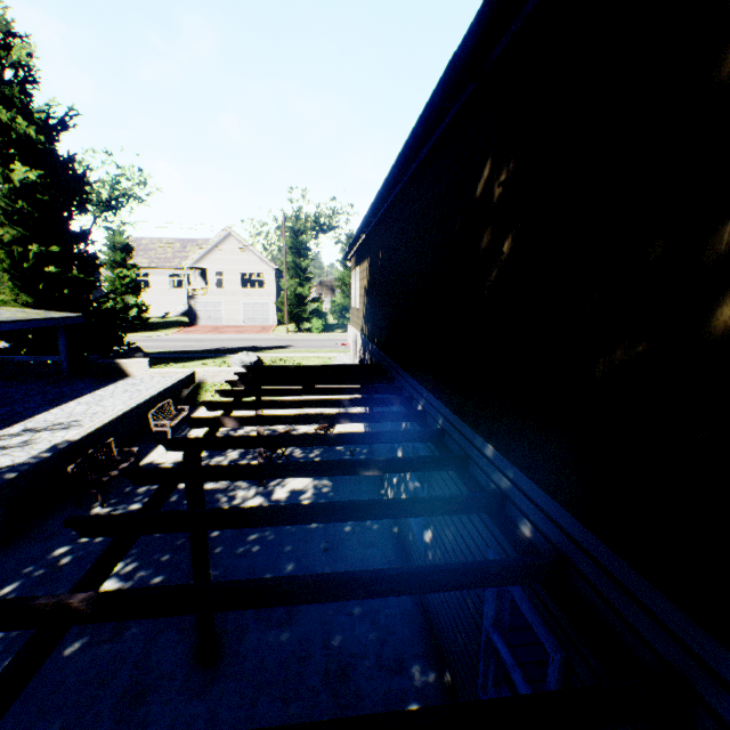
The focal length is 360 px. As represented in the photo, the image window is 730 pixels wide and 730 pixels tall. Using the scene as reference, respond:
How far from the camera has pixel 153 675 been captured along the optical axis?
475 centimetres

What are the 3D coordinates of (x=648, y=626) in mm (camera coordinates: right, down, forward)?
(1390, 1284, 1790)

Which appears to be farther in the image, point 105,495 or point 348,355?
point 348,355

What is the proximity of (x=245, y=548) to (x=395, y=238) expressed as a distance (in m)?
6.92

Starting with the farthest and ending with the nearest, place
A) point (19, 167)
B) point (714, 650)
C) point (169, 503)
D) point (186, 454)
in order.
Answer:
point (19, 167) > point (169, 503) > point (186, 454) > point (714, 650)

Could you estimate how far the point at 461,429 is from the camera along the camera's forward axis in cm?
415

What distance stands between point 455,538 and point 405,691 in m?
2.12

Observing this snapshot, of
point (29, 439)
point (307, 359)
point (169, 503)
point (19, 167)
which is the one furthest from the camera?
point (307, 359)

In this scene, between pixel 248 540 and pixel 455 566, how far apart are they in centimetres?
634

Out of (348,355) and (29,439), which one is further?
(348,355)

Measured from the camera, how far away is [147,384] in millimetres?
16141

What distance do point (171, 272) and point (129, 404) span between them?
1606 inches

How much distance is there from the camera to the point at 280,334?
123 feet

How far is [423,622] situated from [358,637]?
1.02 meters

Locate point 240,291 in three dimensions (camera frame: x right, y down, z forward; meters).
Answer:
(-14.85, -8.75, 43.41)

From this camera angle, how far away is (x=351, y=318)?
18.2 meters

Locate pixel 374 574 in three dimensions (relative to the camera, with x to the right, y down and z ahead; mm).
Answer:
(59, 1276, 2225)

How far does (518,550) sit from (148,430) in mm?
14021

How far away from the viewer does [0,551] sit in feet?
23.1

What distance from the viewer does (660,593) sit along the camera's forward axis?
5.65 feet

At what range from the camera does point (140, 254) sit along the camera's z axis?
47594mm

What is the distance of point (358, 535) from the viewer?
7.60m

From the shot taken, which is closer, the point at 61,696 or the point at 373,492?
the point at 61,696
